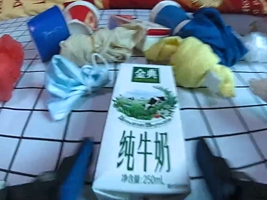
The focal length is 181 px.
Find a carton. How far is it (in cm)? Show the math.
Location: (144, 135)
Edges: (102, 135), (184, 139)
Size in the image = sqrt((184 - 102)^2 + (139 - 135)^2) = 82 px
True size ≈ 4.9 cm
Distance from the camera = focal length * true size / size in the image = 181 * 4.9 / 82 = 10.8 cm
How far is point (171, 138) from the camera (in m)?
0.105
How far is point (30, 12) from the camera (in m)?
0.457
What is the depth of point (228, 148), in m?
0.150
